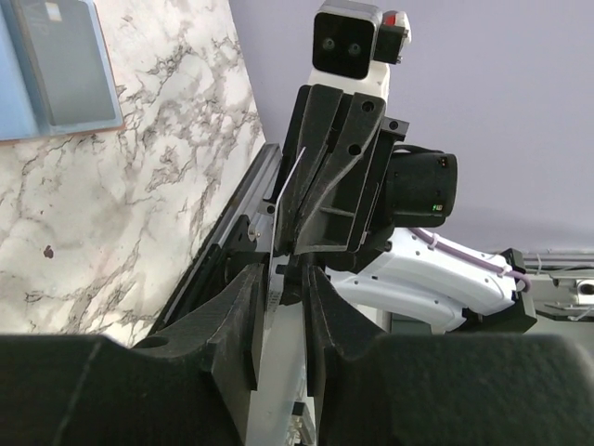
Need to know the nearer one: the spot at <412, 211> or the spot at <141, 222>.
the spot at <412, 211>
From where this photo was taken, how far away is the spot at <129, 31>?
13.8 inches
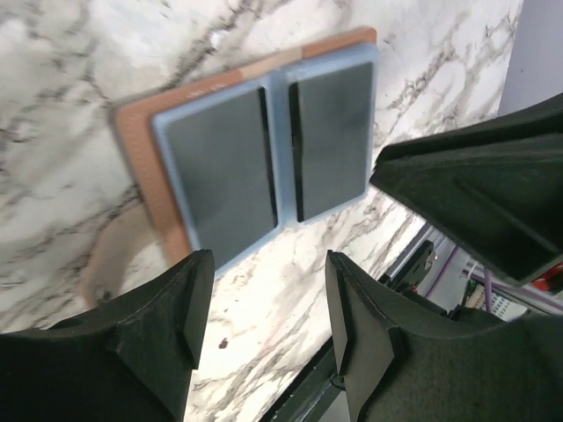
Need to know the nearer one: the spot at <189, 179> or the spot at <178, 19>.
the spot at <178, 19>
From where this photo was taken, how far away is the spot at <14, 104>?
4.2 inches
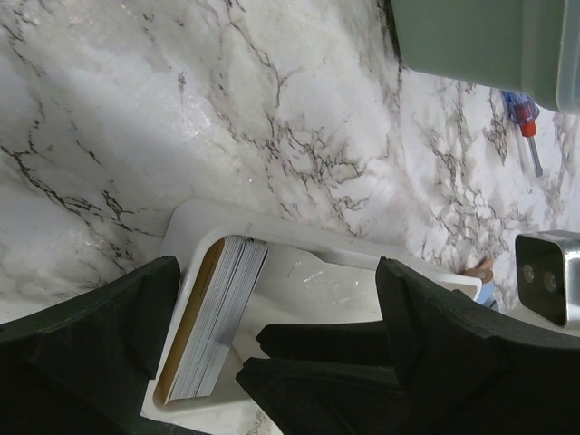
Need to know the nearer one: the spot at <464, 343> or the spot at <101, 244>.
the spot at <464, 343>
From where this photo was taken, how far away is the spot at <154, 87>?
6.5 inches
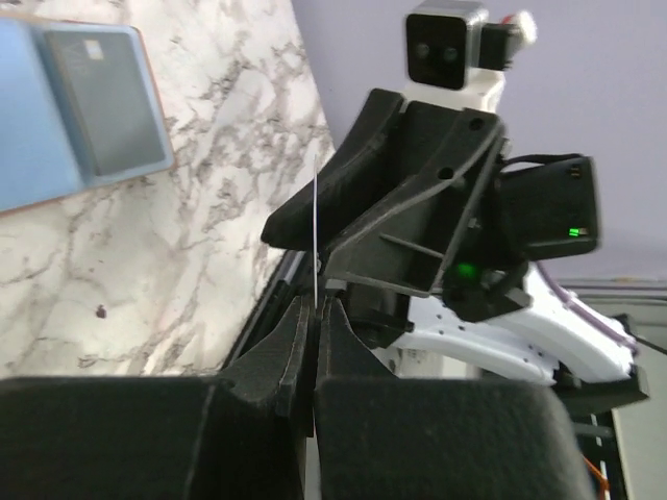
Need to know the nearer one: the spot at <69, 151> or the spot at <538, 81>.
the spot at <69, 151>
From where this photo was taken, how far away is the spot at <569, 311>?
14.9 inches
